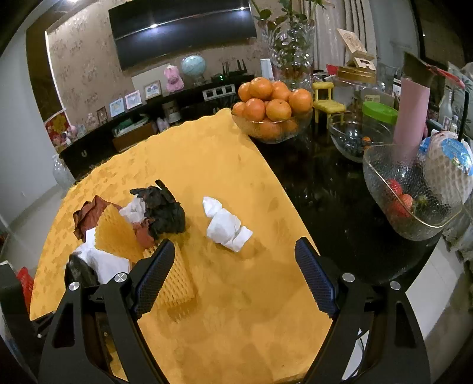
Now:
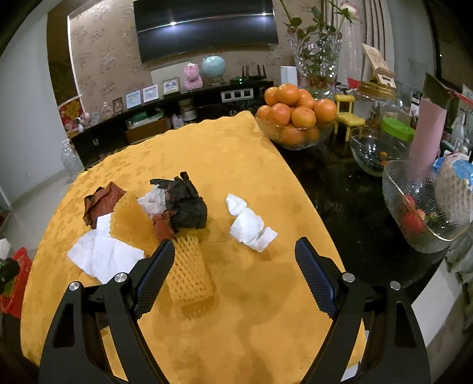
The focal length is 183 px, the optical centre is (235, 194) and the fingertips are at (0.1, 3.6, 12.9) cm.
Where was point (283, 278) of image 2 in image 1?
[263, 277]
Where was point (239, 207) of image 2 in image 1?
[214, 209]
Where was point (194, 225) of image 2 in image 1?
[174, 231]
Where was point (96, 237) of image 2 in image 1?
[87, 250]
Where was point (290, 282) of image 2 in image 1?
[270, 280]
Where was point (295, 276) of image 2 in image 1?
[275, 274]
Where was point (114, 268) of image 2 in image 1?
[105, 278]
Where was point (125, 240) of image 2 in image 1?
[110, 251]
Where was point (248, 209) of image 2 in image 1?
[223, 210]
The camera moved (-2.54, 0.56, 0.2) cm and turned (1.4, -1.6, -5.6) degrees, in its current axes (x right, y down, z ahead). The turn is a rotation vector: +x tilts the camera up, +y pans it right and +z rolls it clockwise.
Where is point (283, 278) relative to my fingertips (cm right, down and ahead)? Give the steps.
In image 1: (263, 277)
Lens distortion: too large to triangulate
Depth ≈ 16.8 cm
Right of the camera ≈ 5.0 cm
Down from the camera ≈ 8.7 cm
From the fingertips = (right, down, depth) - fingertips = (5.0, 8.7, 16.8) - (0.1, 3.6, 12.9) = (4.9, 5.1, 3.9) cm
Between the fingers? no
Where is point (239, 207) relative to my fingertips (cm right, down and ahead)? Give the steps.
In image 1: (214, 209)
Lens distortion: small
Without the rotation = (214, 209) rotated by (-1.4, 1.6, 5.6) degrees = (218, 212)
Parallax in x = 218 - 239 = -21 px
Pixels from centre = 218 - 235 = -17 px
Depth = (focal length × move right - pixels from centre × move ahead) / parallax = (183 × (-2.54) - (-17) × 0.2) / (-21) = (-464.82 - (-3.4)) / (-21) = -461.42 / (-21) = 22.0 cm
Right of the camera = (x - centre x) × depth / focal length = (239 - 235) × 22.0 / 183 = 0.5 cm
Down from the camera = (y - centre y) × depth / focal length = (207 - 194) × 22.0 / 183 = 1.6 cm
From the fingertips = (right, down, depth) - fingertips = (0.5, 1.6, 22.0) - (0.1, 3.6, 12.9) = (0.4, -2.0, 9.1) cm
Between the fingers? no
